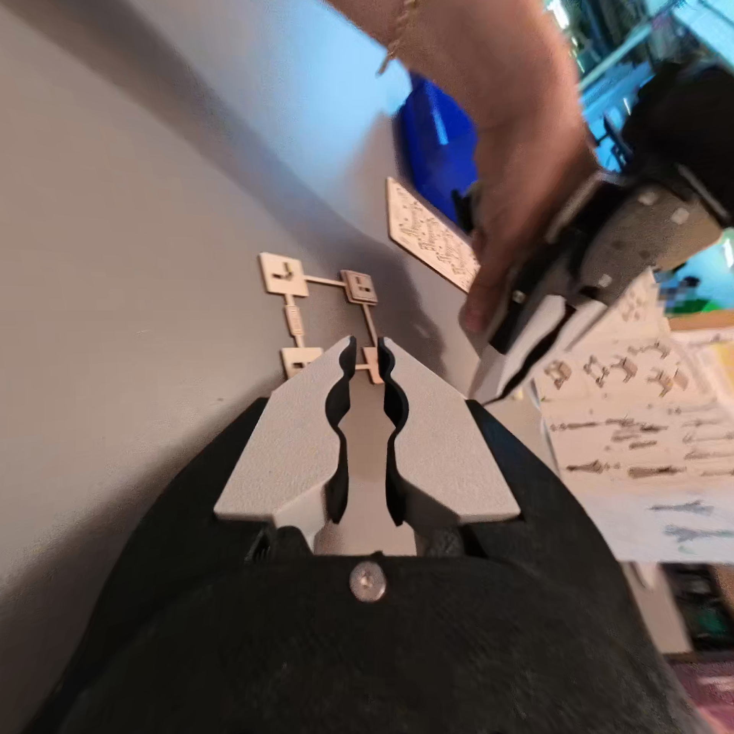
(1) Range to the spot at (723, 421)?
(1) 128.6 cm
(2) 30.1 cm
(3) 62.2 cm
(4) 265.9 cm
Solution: 2
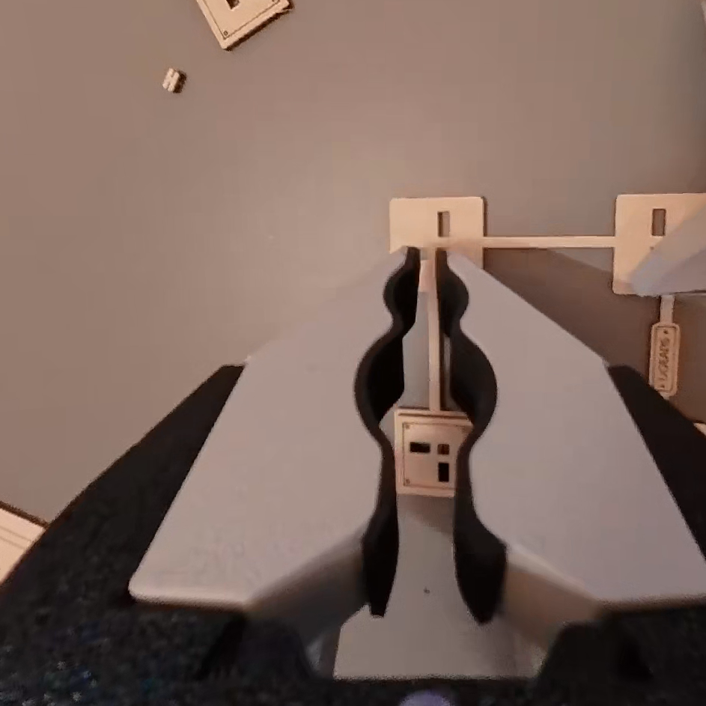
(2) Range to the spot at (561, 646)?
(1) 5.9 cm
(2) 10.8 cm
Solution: 1
